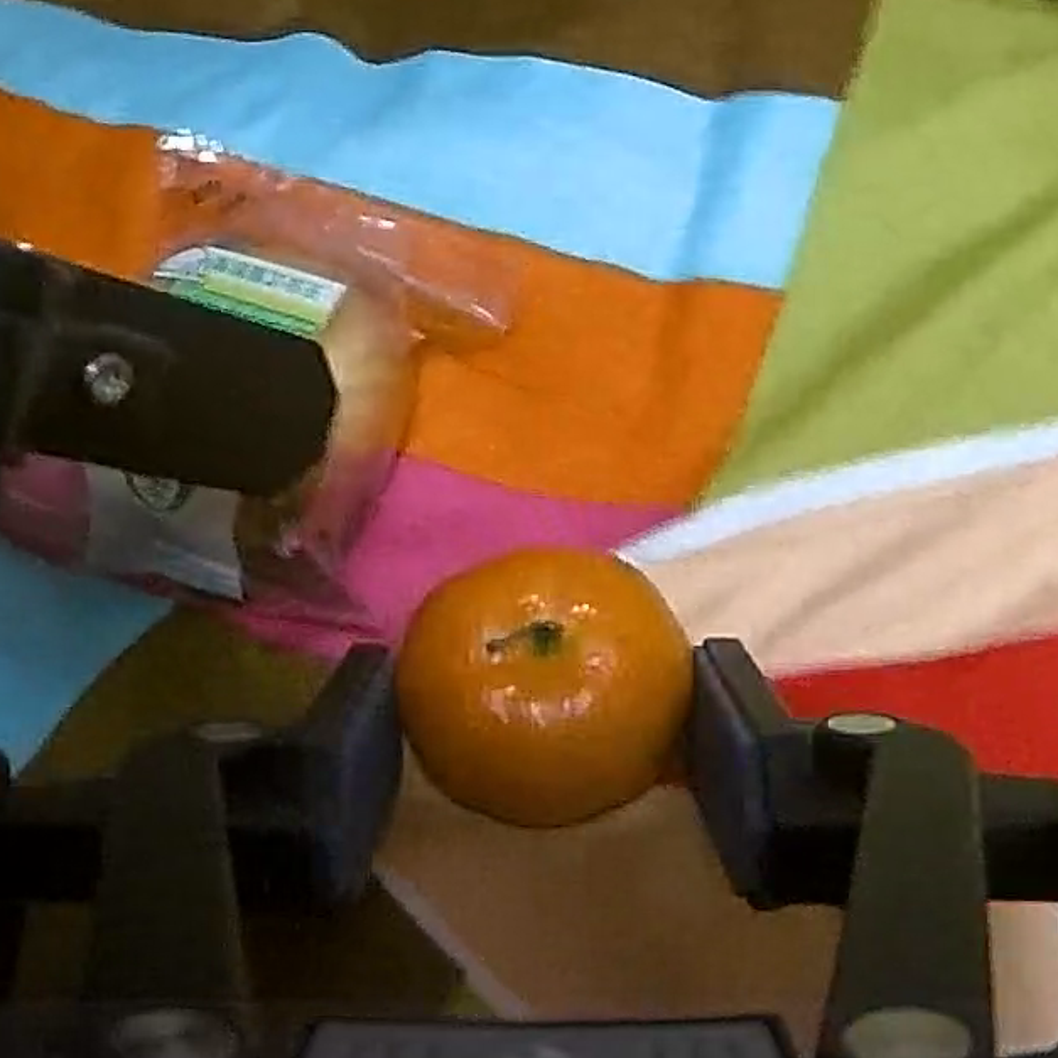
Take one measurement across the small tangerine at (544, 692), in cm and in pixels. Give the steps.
True span ≈ 3.0 cm
Opposite edges: (544, 549), (544, 829)
Apparent span = 829 - 549 = 280 px
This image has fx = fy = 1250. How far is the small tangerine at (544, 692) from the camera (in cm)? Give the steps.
Distance from the camera = focal length · true span / apparent span = 1250 · 3.0 / 280 = 13.4 cm
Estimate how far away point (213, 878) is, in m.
0.072
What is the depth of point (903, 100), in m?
0.212
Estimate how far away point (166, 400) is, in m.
0.129
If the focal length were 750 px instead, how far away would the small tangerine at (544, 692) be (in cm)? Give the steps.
Distance from the camera = focal length · true span / apparent span = 750 · 3.0 / 280 = 8.0 cm
